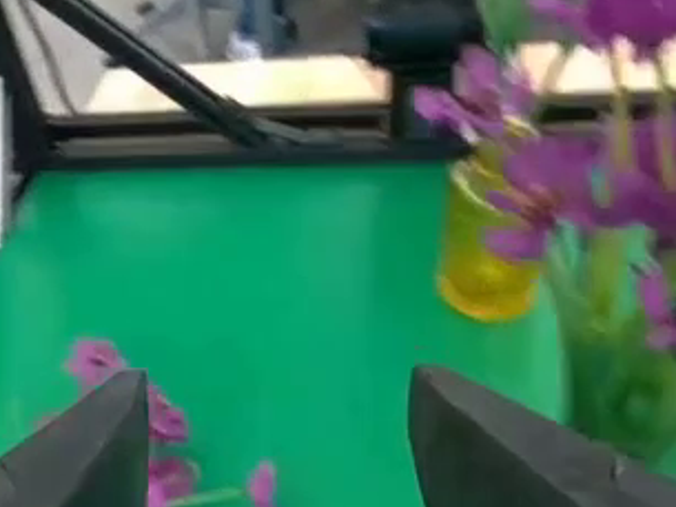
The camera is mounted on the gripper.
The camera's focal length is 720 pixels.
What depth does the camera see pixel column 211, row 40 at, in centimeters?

243.6 cm

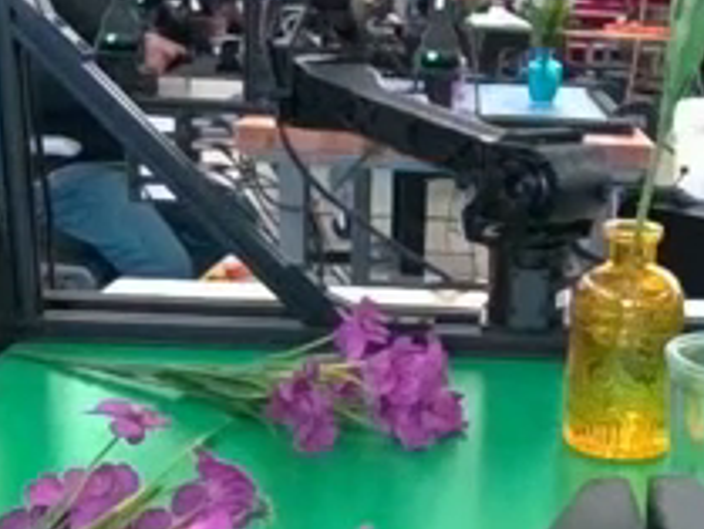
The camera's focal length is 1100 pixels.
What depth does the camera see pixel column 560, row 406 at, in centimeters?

66.2 cm

